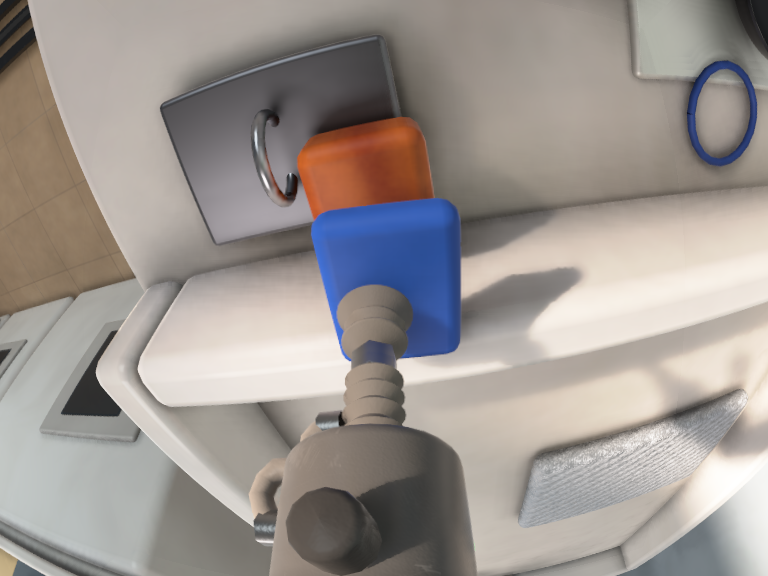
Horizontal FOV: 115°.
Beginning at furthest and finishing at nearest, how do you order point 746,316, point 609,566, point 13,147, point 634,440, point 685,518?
point 13,147 → point 609,566 → point 685,518 → point 634,440 → point 746,316

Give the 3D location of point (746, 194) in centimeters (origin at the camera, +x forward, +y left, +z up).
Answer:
(19.1, -27.3, 7.0)

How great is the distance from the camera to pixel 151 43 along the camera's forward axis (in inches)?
6.07

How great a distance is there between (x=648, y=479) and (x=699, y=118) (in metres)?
0.52

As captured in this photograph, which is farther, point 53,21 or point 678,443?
point 678,443

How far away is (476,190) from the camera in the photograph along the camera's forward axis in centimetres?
21.3

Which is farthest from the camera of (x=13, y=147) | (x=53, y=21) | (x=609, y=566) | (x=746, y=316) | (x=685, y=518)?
(x=13, y=147)

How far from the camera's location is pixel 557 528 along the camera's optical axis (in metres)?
0.60

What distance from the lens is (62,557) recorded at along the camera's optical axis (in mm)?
433

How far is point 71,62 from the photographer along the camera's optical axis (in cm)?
15.1

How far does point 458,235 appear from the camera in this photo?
11.1 centimetres

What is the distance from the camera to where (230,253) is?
236mm

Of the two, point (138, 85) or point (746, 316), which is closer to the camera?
point (138, 85)

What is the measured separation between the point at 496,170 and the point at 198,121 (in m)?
0.16

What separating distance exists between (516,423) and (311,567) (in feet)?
1.15

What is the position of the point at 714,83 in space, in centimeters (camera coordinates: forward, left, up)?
(15.8, -21.6, 13.4)

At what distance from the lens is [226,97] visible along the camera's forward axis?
0.521ft

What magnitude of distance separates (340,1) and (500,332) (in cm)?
17.5

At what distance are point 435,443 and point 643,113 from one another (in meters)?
0.23

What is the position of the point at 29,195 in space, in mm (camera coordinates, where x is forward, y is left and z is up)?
(1081, 1480, 386)

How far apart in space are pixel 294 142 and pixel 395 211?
0.314 ft

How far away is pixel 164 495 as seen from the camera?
1.821 ft

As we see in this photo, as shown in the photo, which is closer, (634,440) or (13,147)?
(634,440)
